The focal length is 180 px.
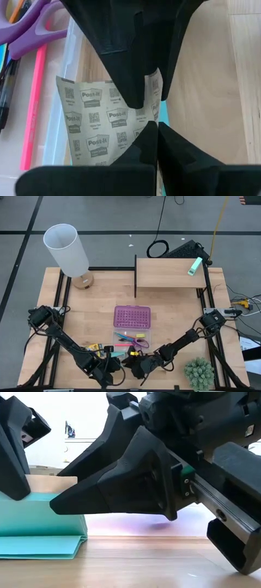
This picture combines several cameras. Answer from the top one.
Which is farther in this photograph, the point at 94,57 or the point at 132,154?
the point at 94,57

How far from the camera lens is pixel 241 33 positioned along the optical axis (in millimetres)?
157

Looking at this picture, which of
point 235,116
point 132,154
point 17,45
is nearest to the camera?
point 132,154

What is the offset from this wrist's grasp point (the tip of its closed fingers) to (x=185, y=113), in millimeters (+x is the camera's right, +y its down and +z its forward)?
(29, -7, 37)

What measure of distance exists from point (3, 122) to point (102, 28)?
5.06 inches

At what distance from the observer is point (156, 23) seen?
10.9 centimetres

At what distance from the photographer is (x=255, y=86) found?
0.469 feet

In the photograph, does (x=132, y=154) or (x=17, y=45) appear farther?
(x=17, y=45)

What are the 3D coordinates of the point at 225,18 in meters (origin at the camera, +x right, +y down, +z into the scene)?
(0.091, -0.076, 0.163)

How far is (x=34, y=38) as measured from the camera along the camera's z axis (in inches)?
6.39

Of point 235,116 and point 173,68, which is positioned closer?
point 173,68

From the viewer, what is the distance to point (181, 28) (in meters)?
0.11

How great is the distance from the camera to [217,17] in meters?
0.16

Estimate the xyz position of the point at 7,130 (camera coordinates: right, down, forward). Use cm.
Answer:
(-10.8, 2.9, 16.0)

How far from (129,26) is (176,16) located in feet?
0.11

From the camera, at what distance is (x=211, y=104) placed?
0.14m

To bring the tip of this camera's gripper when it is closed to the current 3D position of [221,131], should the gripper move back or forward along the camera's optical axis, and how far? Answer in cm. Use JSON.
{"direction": "forward", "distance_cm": 2.9}

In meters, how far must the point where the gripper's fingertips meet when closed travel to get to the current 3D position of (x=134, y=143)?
0.04

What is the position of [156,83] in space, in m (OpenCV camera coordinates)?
(0.017, -0.009, 0.114)

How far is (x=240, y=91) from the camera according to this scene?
0.14m

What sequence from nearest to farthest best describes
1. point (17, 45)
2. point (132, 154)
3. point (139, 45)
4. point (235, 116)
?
point (132, 154) < point (139, 45) < point (235, 116) < point (17, 45)

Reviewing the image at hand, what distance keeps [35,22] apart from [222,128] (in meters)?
0.19

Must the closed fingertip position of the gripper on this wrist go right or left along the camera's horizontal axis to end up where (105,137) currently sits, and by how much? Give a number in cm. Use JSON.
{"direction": "left", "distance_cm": 3.3}

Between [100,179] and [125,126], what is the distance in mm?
79

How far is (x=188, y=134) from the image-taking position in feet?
0.46

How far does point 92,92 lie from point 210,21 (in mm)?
132

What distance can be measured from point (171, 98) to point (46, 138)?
0.11 meters
